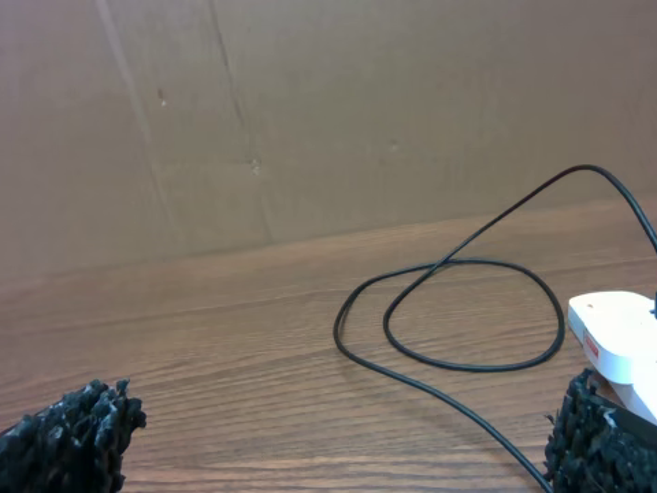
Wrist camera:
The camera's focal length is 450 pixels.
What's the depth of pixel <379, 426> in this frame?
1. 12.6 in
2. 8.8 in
1
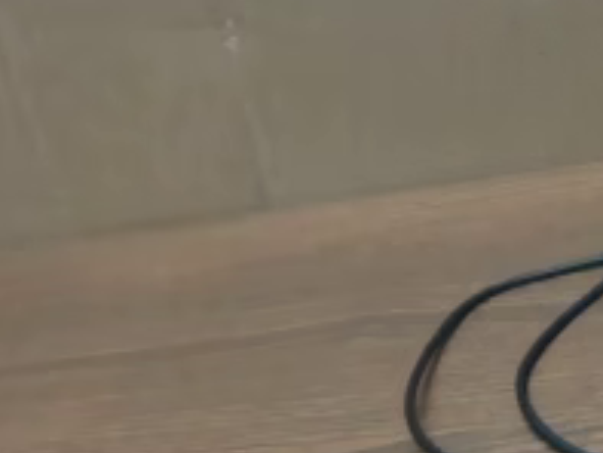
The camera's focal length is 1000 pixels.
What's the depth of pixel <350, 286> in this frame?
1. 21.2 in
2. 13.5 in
1
